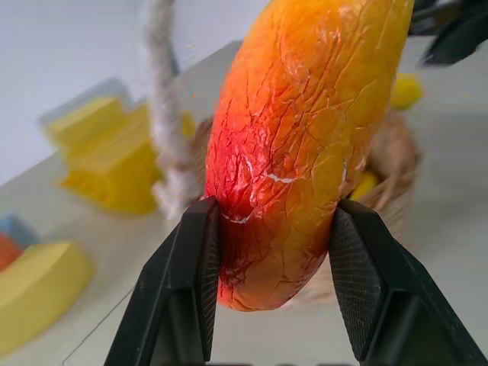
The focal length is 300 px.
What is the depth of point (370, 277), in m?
0.065
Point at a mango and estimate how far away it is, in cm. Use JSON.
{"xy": [293, 146], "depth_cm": 7.6}
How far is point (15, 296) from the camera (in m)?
0.267
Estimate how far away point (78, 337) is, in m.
0.277
